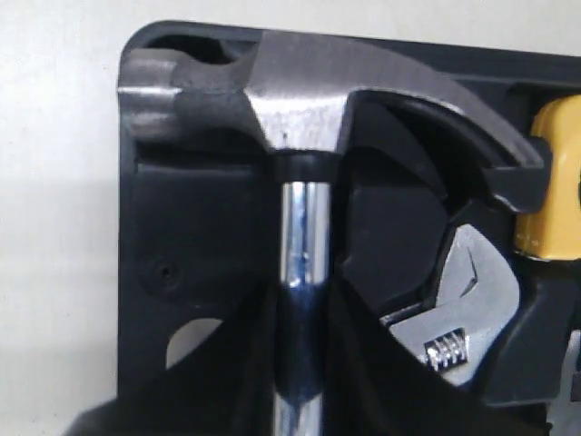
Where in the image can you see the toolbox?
(182, 236)
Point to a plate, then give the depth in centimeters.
not in view
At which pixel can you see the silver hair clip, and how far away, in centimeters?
not in view
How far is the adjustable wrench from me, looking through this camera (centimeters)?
16.9 cm
